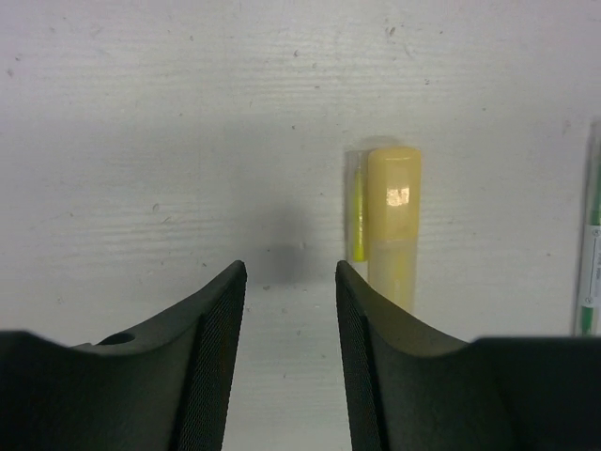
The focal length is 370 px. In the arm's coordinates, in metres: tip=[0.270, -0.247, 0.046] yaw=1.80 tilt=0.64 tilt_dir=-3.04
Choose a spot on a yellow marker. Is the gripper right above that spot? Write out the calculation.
Yellow marker: pixel (392, 166)
Going straight down, the gripper lands at: (282, 263)
Gap right in the image ≈ 0.048 m
Gap up in the image ≈ 0.048 m
Image right, in the arm's axes = (cos(yaw), sin(yaw)) = (cos(1.80), sin(1.80)) = (-0.227, 0.974)
Image up, in the arm's axes = (-sin(yaw), cos(yaw)) = (-0.974, -0.227)
Move = gap right * image right + gap up * image up = 0.048 * (-0.227, 0.974) + 0.048 * (-0.974, -0.227) = (-0.058, 0.036) m
Goal = tip + move = (0.270, -0.247) + (-0.058, 0.036) = (0.212, -0.211) m
Distance to move = sqrt((-0.058)^2 + 0.036^2) = 0.068 m
Lined up (within 0.02 m)? 0.068 >= 0.02, so no
